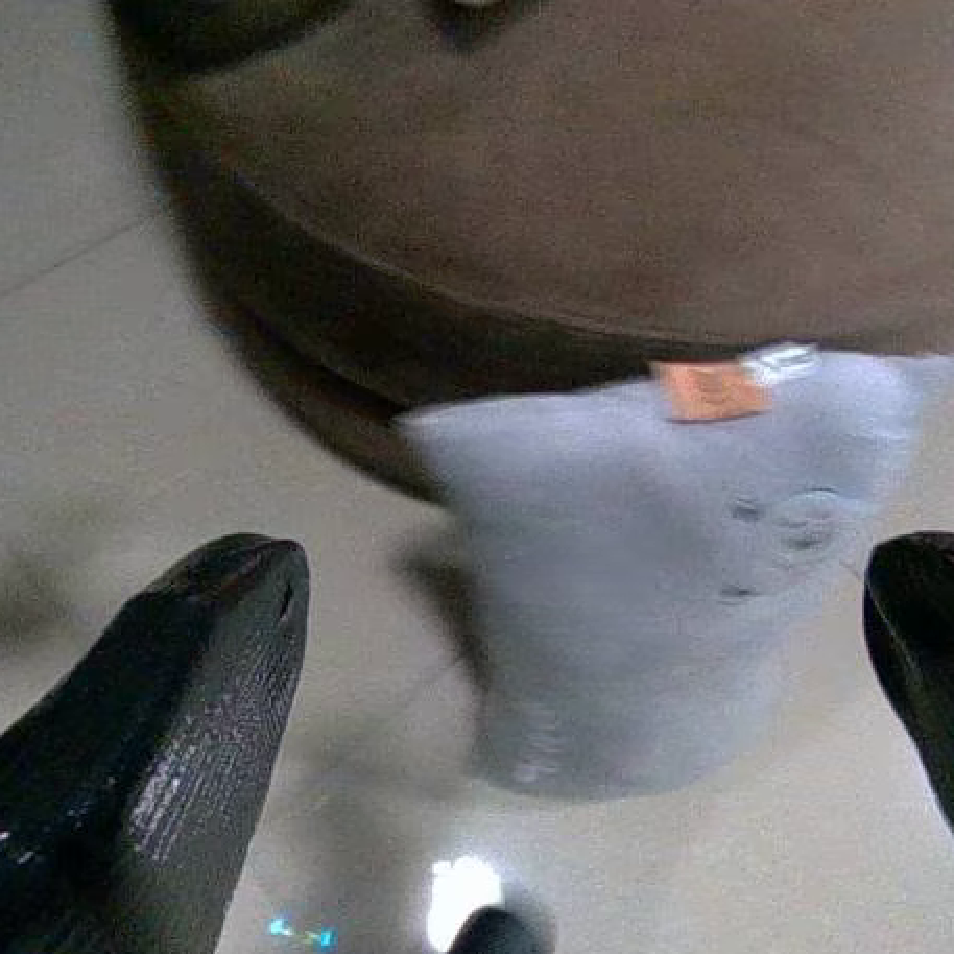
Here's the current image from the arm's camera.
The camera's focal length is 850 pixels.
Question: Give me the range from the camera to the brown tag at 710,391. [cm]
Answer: 44.8

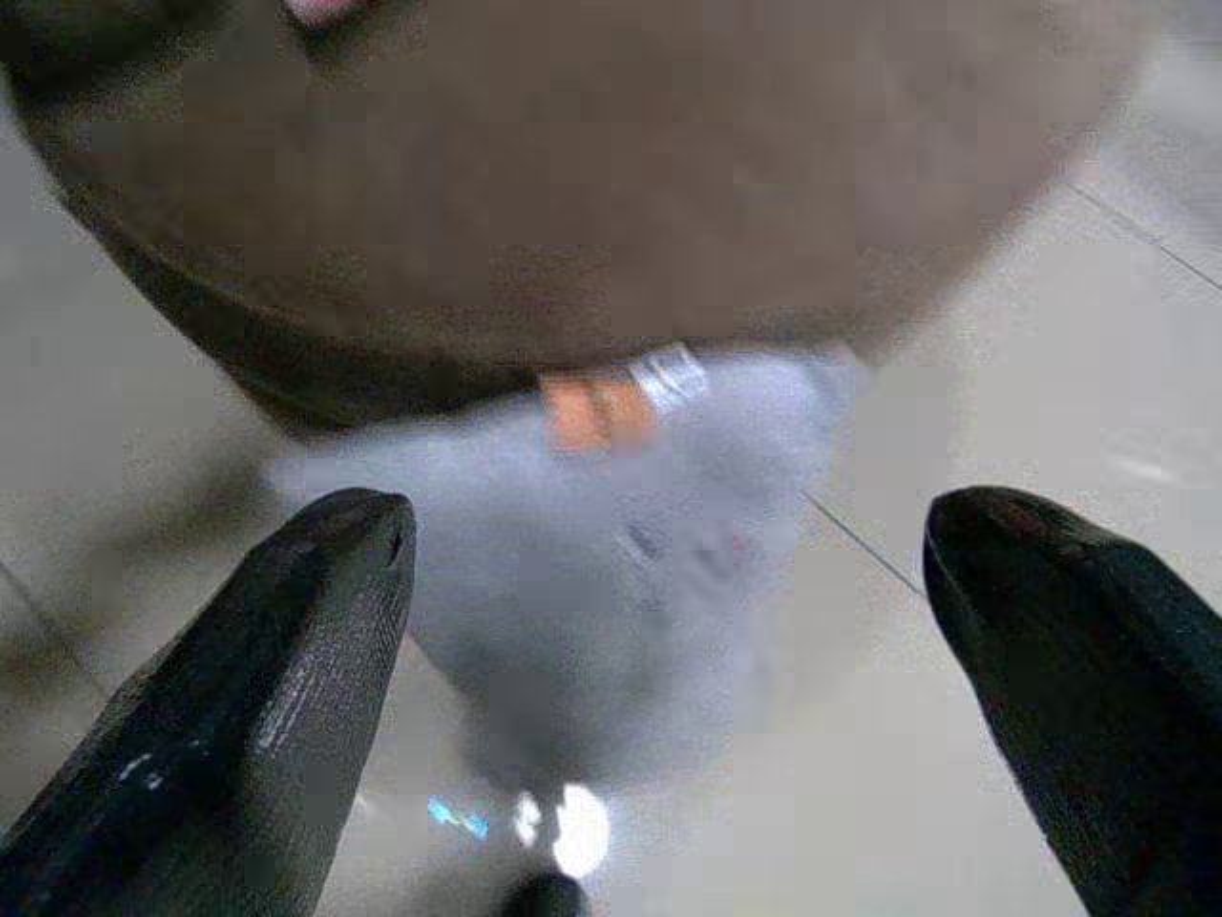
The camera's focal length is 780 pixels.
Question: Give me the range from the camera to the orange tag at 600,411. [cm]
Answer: 37.9

